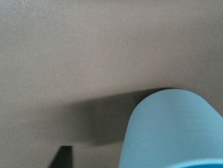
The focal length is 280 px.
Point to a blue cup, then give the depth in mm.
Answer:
(193, 129), 117 mm

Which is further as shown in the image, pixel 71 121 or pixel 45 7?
pixel 71 121

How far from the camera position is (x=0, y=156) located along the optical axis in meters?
0.197

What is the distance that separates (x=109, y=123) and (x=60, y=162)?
5.0 cm

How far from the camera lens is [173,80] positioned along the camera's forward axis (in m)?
0.173

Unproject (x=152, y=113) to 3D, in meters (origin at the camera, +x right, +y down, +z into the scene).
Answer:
(0.021, 0.015, 0.144)

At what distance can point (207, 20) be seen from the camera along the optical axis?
0.518 ft

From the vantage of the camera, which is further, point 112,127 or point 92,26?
point 112,127

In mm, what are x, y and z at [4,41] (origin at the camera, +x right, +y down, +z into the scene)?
(-63, -25, 164)

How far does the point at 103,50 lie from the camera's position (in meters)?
0.166

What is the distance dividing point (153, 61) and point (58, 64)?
0.058 m

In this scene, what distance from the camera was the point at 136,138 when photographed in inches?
5.17

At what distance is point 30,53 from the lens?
0.167m

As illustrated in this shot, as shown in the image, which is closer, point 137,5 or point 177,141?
point 177,141

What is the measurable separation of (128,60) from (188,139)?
72 mm

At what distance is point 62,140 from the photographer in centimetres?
19.2

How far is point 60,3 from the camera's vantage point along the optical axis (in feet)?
0.507
